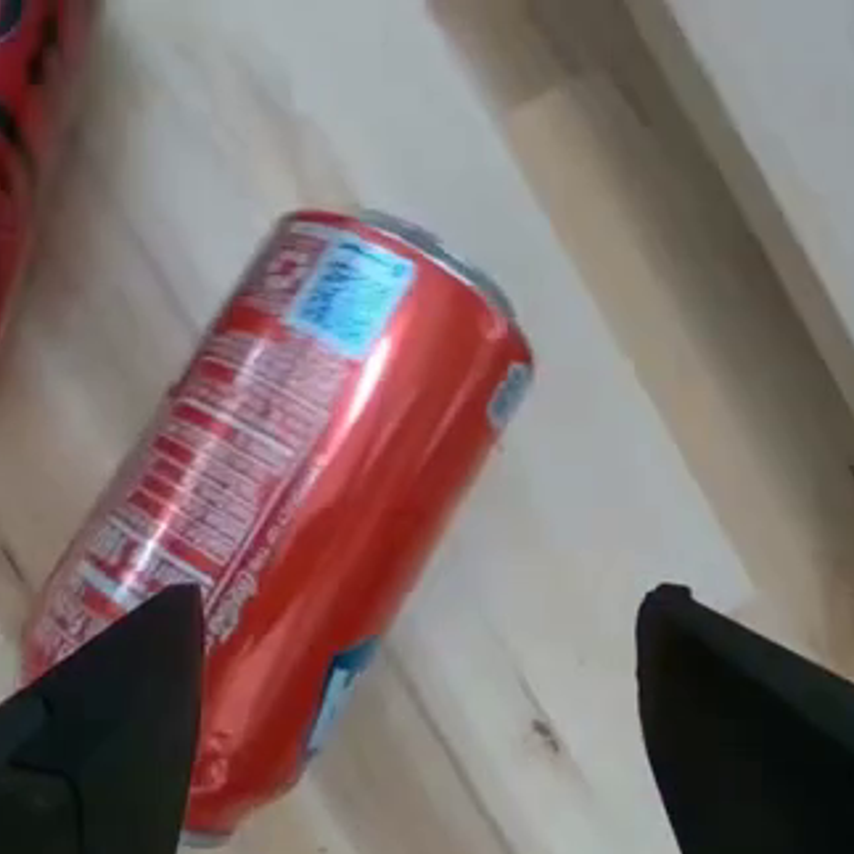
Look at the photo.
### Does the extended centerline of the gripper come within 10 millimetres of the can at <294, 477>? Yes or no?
no

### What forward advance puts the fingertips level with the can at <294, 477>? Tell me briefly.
43 millimetres forward.

